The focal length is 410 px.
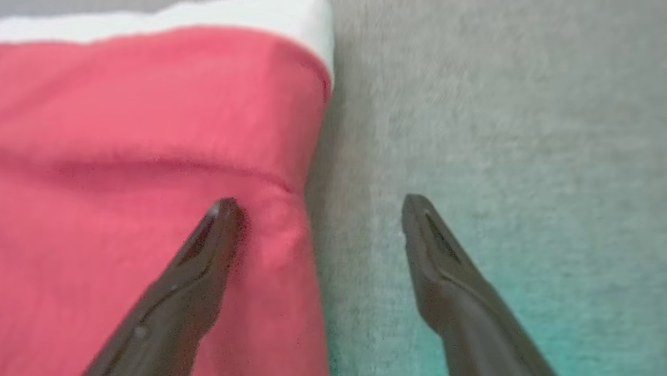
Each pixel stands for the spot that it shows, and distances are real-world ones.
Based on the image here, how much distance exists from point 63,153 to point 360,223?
0.092m

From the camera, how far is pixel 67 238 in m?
0.115

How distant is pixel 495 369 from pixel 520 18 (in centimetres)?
11.6

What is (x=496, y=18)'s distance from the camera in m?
0.138

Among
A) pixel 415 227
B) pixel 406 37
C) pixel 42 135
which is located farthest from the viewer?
pixel 406 37

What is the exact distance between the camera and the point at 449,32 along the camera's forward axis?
0.140m

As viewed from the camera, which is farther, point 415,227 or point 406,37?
point 406,37

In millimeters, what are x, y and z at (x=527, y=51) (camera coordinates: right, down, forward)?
(61, -43, 130)

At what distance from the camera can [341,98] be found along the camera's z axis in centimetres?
14.0

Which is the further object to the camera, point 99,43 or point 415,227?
point 99,43

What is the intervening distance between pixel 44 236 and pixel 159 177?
4.0 centimetres

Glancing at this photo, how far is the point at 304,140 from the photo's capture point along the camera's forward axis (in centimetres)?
11.5

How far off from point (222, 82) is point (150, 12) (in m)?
0.109

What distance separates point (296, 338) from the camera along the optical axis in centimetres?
10.1

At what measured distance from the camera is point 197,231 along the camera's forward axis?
0.092 meters

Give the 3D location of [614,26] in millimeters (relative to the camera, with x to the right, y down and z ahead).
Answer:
(87, -50, 127)

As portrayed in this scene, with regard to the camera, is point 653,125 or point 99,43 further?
point 99,43

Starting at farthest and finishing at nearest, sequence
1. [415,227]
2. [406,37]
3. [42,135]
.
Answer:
[406,37], [42,135], [415,227]

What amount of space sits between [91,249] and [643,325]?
0.144m

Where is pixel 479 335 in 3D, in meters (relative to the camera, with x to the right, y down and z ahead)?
(0.024, 0.025, 0.070)

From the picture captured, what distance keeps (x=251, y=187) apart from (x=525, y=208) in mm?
75

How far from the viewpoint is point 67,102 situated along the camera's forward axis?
0.417 feet

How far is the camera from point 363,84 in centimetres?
14.0
